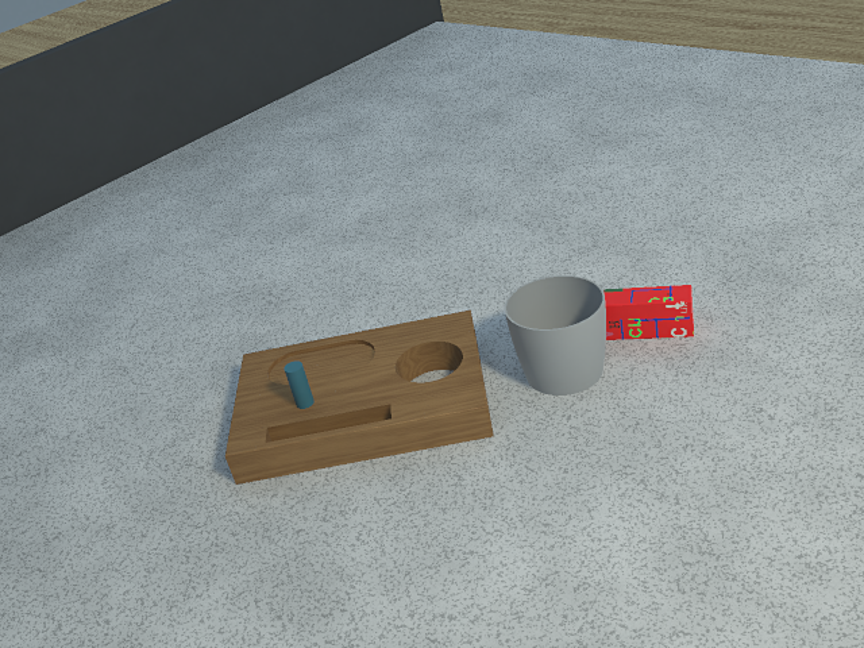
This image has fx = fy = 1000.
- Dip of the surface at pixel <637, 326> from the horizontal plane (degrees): 90 degrees
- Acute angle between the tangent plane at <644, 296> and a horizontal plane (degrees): 1 degree
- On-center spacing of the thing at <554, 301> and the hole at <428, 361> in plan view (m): 0.08 metres
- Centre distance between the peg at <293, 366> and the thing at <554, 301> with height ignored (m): 0.16 metres
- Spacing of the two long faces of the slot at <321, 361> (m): 0.04 metres
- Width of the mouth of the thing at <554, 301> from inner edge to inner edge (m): 0.06 metres
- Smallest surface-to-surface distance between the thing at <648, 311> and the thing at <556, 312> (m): 0.01 metres
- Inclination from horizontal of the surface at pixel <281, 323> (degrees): 0 degrees
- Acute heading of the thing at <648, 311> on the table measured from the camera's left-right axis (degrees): 12 degrees
